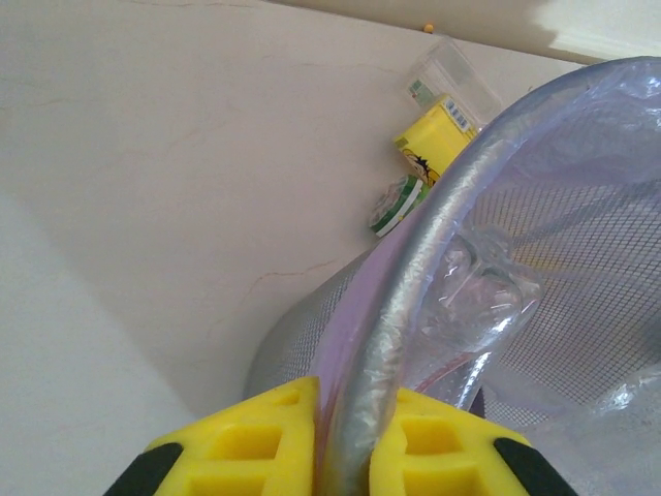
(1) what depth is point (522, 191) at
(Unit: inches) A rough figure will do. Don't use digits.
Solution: Seven inches
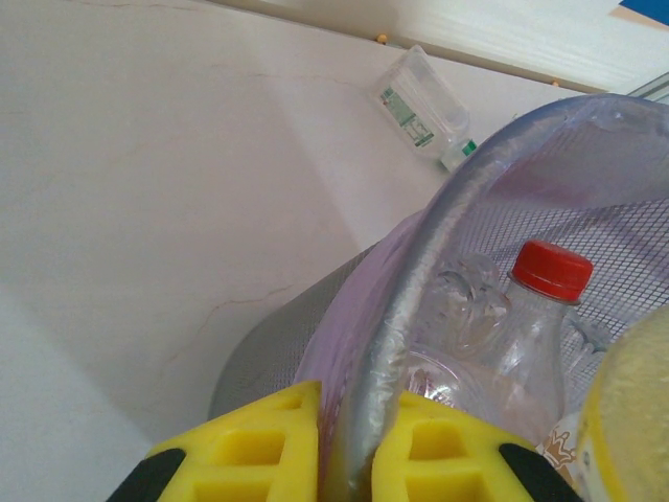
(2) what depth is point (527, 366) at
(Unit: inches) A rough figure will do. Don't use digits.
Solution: Eight inches
